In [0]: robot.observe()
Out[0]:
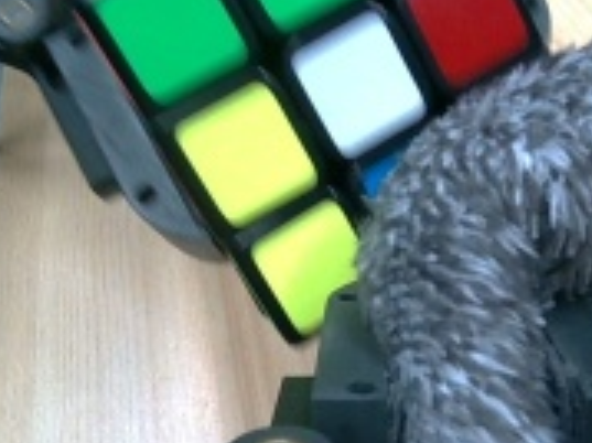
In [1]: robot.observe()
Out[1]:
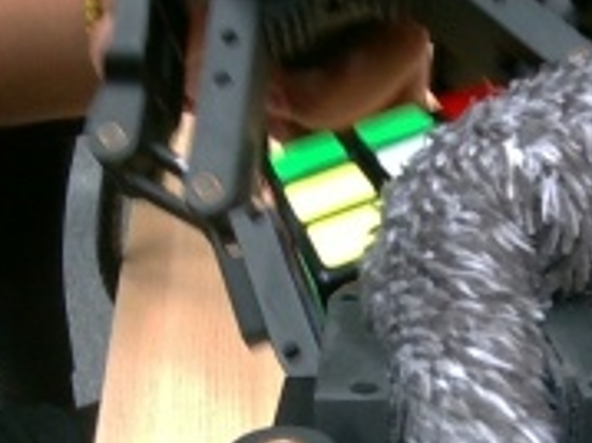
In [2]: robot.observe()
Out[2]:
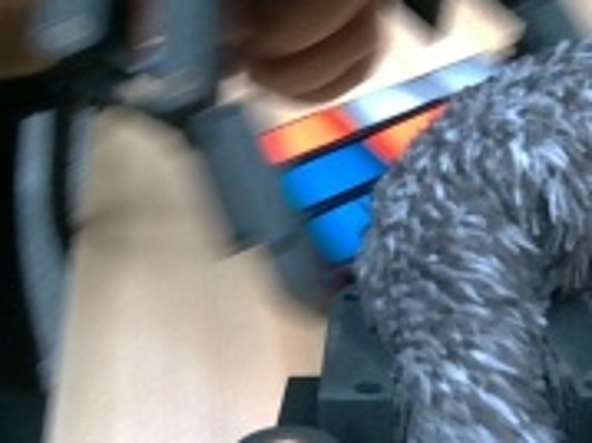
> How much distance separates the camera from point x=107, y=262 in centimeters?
32.0
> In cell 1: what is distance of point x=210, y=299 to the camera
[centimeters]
32.1
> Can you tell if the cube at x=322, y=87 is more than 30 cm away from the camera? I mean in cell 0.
no
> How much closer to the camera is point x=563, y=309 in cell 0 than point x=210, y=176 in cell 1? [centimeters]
5.7
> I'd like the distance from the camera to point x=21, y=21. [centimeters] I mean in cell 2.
30.0
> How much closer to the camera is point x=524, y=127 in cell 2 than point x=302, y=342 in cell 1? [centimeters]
3.8
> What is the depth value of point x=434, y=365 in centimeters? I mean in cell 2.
7.3
